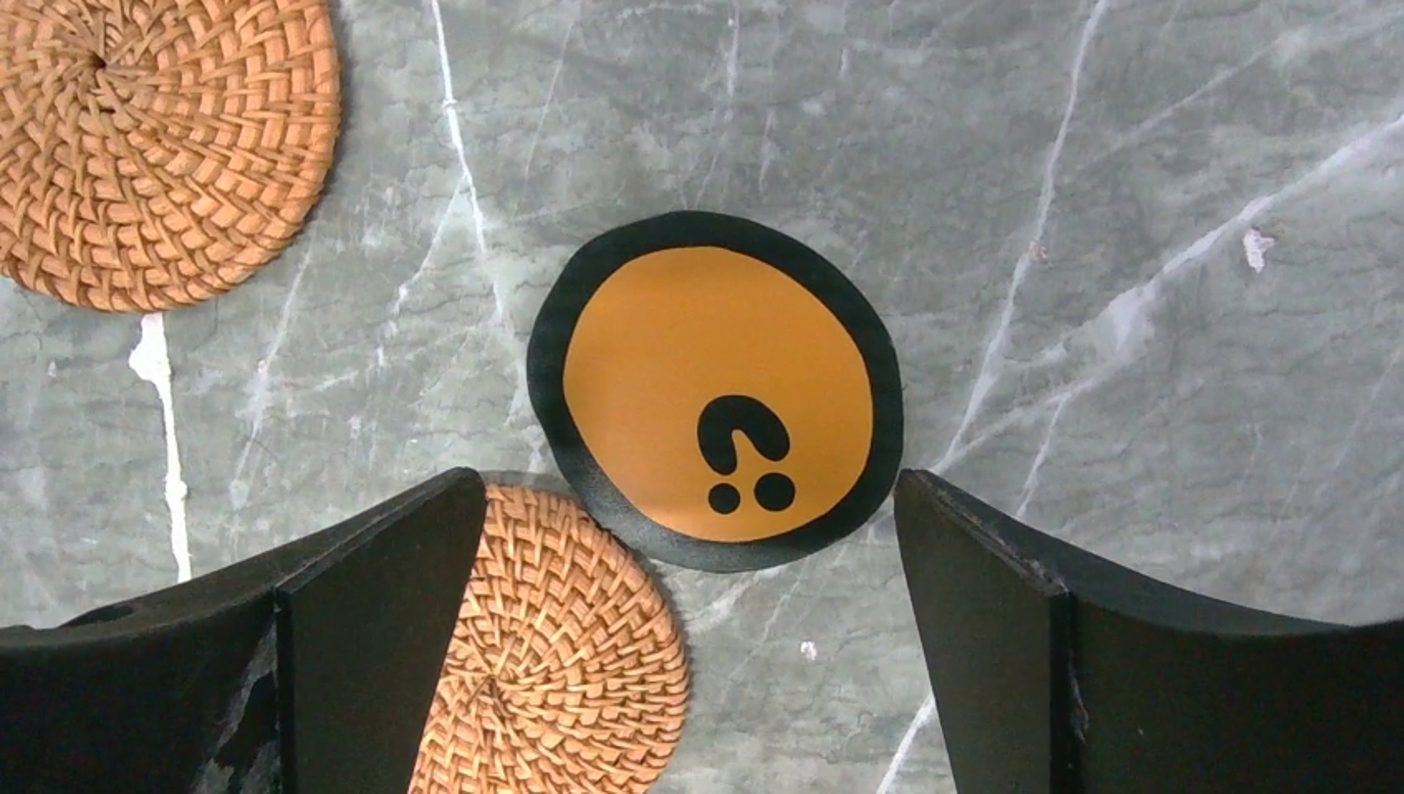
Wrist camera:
Input: Could you tell me whether the black-and-orange coaster at [714, 379] would fit into a gap 5 inches wide?
Output: yep
Input: camera to the black-and-orange coaster at [714, 379] distance pls
[inches] A rough figure will do.
Output: 7 inches
Input: For this image, determine the depth of the tan woven coaster at [173, 98]. [inches] A rough figure will do.
Output: 6 inches
